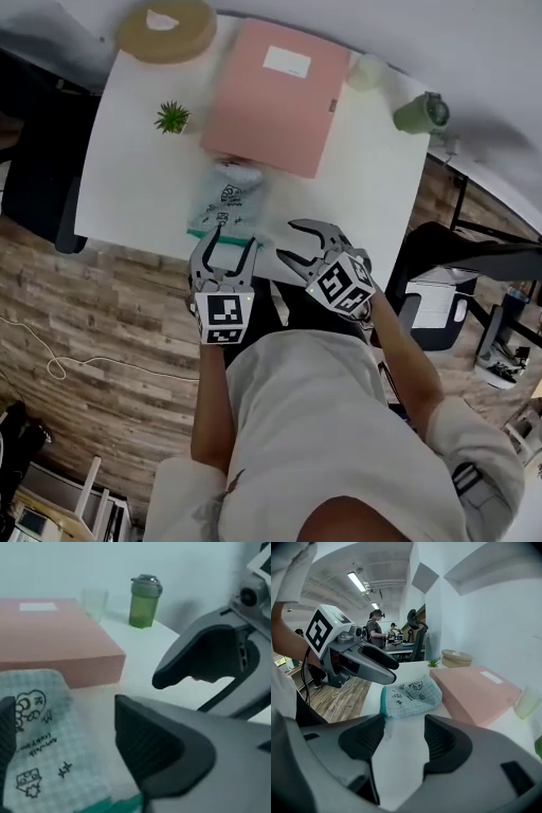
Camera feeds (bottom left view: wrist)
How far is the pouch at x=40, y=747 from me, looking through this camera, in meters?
About 0.175 m.
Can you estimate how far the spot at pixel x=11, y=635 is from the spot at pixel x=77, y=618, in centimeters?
Roughly 15.6 cm in a straight line.
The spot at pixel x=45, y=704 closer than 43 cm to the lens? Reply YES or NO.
YES.
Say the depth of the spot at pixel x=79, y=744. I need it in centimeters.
I'd say 19.2 cm.
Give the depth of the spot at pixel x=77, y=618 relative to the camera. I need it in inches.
14.0 in.
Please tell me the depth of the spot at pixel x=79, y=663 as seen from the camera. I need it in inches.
Estimated at 9.8 in.
